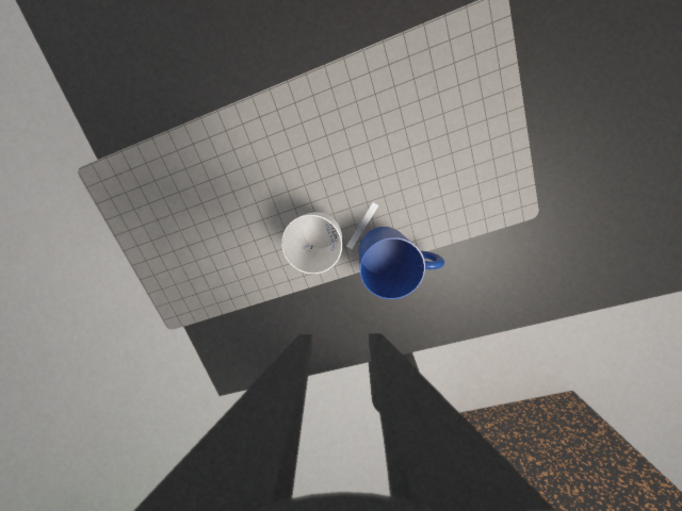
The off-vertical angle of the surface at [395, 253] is 90°.
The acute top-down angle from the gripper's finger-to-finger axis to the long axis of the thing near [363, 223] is 59°.
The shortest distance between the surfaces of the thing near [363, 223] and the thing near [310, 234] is 17 mm.
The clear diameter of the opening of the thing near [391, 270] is 70 mm.
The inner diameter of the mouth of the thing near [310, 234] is 63 mm.
